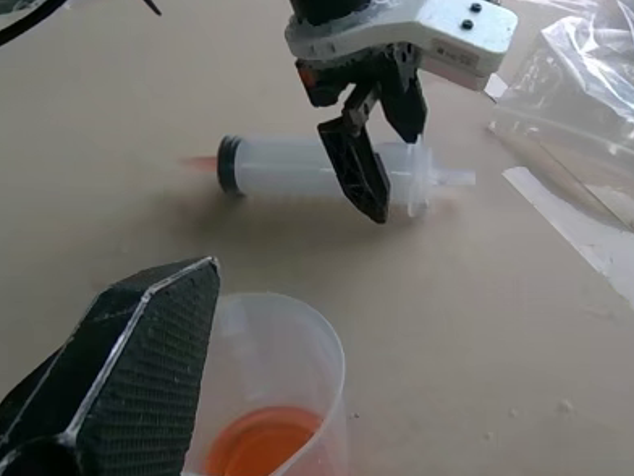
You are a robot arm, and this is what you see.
- measured depth of pixel (181, 340): 0.088 m
- which farther pixel (372, 405) vs pixel (597, 225): pixel (597, 225)
- pixel (376, 284) observed depth: 0.346 m
- pixel (102, 316) z-depth: 0.076 m
- pixel (528, 119) distance to camera: 0.408 m
- depth of pixel (322, 248): 0.367 m
